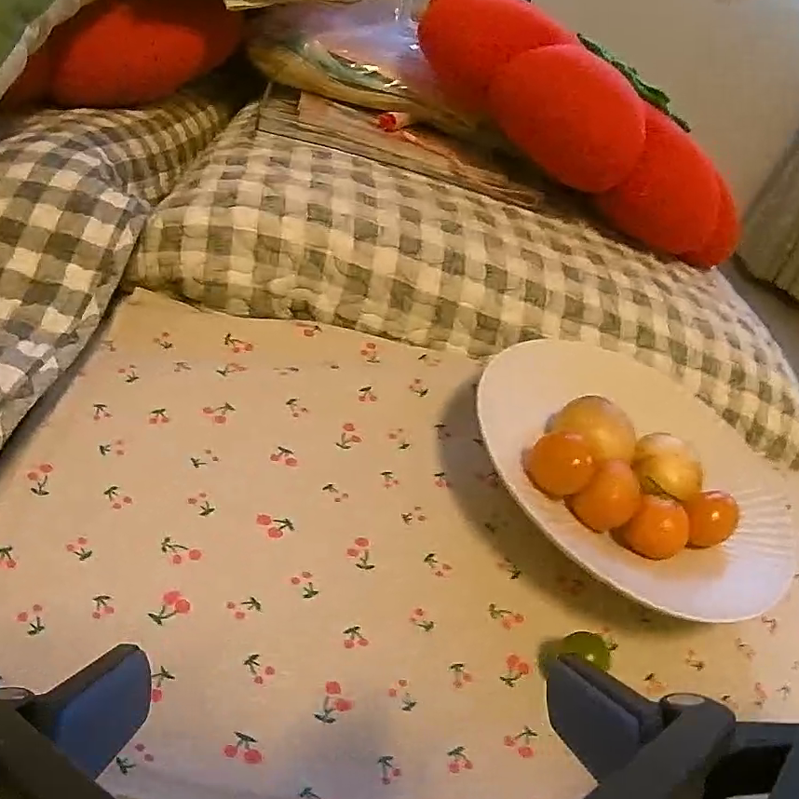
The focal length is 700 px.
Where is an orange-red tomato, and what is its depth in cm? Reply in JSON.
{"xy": [558, 464], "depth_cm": 33.4}
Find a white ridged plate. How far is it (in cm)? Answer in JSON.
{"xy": [734, 582], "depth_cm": 33.6}
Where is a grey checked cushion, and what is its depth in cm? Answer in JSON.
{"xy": [289, 228], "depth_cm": 40.7}
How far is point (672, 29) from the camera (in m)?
1.735
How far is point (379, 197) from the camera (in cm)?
44.5
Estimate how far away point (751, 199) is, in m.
2.073
